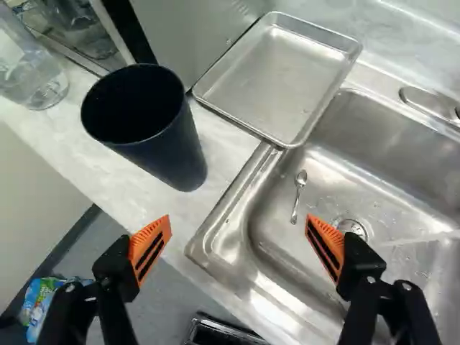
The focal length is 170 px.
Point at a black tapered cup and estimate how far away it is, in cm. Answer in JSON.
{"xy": [136, 111], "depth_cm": 18.5}
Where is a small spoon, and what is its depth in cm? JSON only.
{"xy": [300, 179], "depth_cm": 48.2}
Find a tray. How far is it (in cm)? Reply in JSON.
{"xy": [274, 84], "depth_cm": 33.7}
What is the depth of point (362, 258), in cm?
10.9
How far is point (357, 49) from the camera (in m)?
0.342
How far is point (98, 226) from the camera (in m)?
1.050
